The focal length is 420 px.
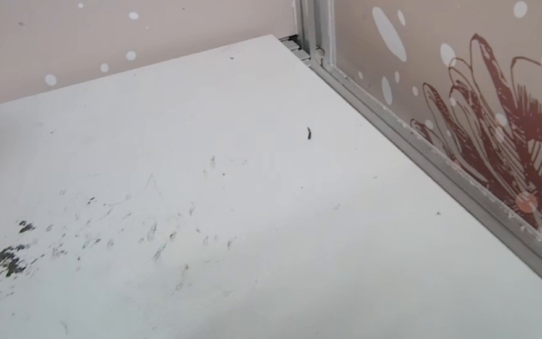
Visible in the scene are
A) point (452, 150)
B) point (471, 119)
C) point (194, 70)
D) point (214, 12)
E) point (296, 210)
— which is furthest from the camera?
point (214, 12)

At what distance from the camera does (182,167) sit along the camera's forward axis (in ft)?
1.156

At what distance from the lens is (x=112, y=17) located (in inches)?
18.60

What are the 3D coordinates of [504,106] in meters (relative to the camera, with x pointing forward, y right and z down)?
(0.291, 0.180, -0.046)

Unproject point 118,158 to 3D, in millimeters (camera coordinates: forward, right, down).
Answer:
(371, -118, -9)

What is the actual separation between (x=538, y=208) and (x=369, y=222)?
14.2 cm

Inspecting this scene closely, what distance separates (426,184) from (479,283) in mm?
85

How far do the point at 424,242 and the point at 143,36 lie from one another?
377 millimetres

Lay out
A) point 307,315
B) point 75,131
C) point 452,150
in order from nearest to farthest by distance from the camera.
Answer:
point 307,315 < point 452,150 < point 75,131

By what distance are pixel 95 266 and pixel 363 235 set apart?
0.171 meters

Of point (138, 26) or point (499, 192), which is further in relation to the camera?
point (138, 26)

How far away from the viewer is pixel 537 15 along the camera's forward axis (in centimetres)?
23.8

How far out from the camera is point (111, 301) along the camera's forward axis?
0.269m

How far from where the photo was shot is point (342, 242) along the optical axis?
0.899 feet

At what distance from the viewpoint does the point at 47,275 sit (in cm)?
29.1

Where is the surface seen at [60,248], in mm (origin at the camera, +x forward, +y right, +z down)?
(305, -132, 48)

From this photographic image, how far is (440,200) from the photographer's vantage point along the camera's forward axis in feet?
0.938

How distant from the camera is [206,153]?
0.361 meters

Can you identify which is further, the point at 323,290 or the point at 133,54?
the point at 133,54

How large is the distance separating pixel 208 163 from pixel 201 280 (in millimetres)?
107

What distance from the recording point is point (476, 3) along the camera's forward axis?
28.3 cm

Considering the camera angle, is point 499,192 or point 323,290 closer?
point 323,290

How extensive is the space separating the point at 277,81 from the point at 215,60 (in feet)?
0.286
